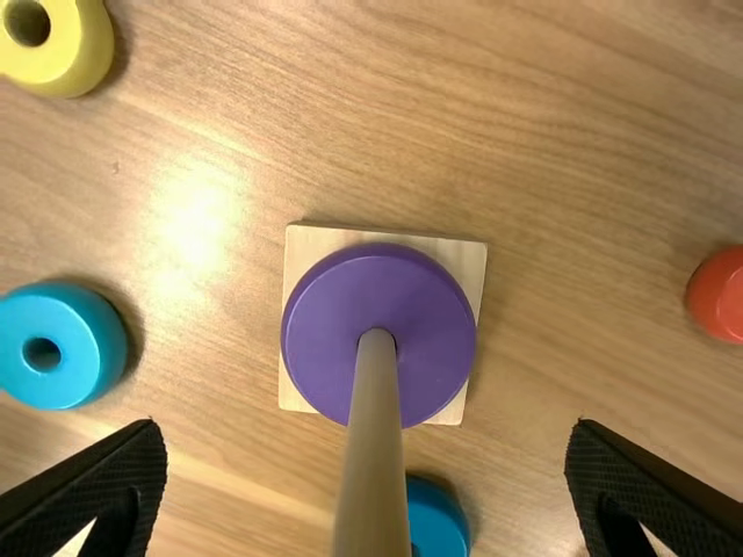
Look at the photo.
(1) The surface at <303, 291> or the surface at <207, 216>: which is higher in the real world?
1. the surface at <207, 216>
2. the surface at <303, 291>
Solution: 2
